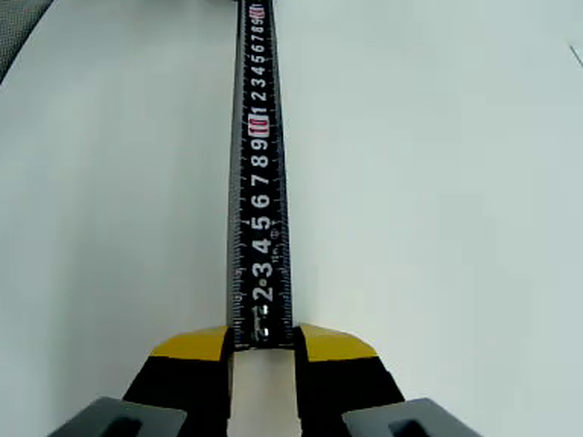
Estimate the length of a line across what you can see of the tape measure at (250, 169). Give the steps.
Actual size ≈ 2.3 cm
Endpoints: (232, 170), (284, 168)
Apparent size = sqrt((284 - 232)^2 + (170 - 168)^2) = 52 px
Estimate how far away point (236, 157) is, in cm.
14.6
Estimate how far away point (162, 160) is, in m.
0.164
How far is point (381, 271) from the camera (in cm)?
13.3
